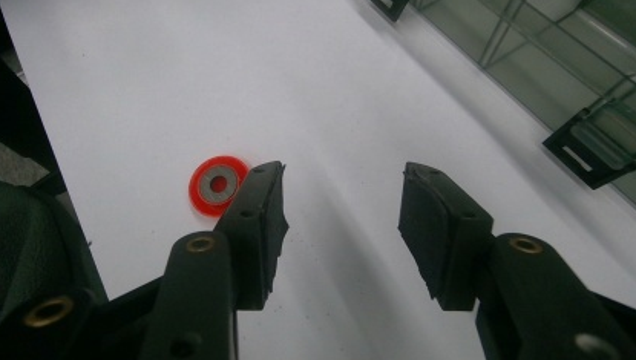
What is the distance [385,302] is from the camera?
0.131 meters

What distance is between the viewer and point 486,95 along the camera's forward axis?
159 millimetres

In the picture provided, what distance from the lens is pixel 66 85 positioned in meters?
0.185

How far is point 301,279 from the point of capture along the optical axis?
5.42 inches

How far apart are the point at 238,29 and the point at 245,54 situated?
0.019 meters

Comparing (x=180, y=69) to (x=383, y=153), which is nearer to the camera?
(x=383, y=153)

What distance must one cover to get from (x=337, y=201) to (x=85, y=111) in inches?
5.73

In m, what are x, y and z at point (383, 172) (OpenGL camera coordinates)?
(0.030, 0.003, -0.151)

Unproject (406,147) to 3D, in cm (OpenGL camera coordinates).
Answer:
(4.1, 1.5, -15.4)

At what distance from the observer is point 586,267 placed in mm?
129

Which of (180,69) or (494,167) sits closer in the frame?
(494,167)

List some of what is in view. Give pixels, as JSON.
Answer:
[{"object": "red ring", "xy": [216, 184]}]

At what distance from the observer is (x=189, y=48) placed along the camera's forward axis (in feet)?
0.613

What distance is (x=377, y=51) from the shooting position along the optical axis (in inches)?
6.87

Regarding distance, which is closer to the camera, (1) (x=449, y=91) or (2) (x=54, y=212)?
(1) (x=449, y=91)

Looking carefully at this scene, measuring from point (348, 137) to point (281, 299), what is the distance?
0.079 m

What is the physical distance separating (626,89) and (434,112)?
68mm

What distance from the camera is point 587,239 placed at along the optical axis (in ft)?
0.434
